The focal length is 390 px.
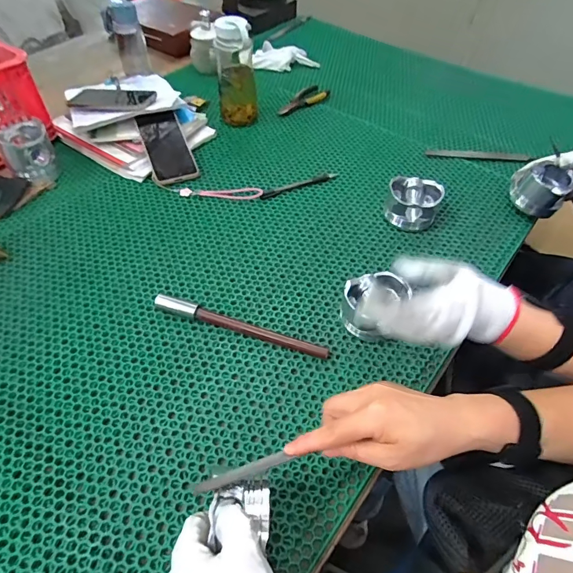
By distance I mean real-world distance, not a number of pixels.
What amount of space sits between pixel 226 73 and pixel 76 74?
21.63 inches

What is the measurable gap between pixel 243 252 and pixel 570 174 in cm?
54.0

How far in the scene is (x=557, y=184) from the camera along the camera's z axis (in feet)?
2.128

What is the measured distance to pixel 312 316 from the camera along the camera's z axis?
0.537 meters

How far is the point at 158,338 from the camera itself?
0.514 m

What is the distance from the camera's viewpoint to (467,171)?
29.61 inches

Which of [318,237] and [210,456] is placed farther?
[318,237]

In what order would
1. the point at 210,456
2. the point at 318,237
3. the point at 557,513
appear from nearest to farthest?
the point at 557,513 → the point at 210,456 → the point at 318,237

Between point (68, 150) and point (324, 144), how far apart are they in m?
0.502

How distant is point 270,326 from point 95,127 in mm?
531

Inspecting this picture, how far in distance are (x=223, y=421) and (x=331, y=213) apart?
394mm

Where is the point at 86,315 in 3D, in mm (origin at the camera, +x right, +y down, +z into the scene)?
(-273, 42, 538)

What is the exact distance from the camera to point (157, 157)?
2.415ft

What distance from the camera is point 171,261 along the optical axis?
0.604 metres

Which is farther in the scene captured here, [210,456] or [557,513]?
[210,456]

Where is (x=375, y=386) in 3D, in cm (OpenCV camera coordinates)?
(8.0, 9.0, 34.0)

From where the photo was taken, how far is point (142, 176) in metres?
0.729

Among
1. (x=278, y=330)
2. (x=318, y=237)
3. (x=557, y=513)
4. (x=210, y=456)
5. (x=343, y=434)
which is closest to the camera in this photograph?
(x=557, y=513)

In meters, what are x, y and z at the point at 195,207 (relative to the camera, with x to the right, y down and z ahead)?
(-0.156, -0.132, 0.688)

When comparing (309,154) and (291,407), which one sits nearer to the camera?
(291,407)

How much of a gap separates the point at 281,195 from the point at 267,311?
0.255 metres

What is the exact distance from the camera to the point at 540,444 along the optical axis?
32.2cm

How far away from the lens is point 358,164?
0.771 metres
